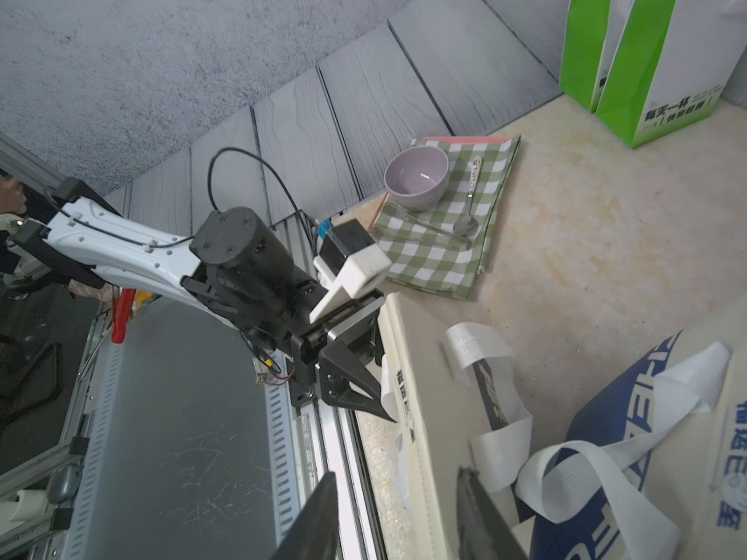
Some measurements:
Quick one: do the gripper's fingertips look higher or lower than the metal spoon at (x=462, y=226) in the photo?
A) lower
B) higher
A
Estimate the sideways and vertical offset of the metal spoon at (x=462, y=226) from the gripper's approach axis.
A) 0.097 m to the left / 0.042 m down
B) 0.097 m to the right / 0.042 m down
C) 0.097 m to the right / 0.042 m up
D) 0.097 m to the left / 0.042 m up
B
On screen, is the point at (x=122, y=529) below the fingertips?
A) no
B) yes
B
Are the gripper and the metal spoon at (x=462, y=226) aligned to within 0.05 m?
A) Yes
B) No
B
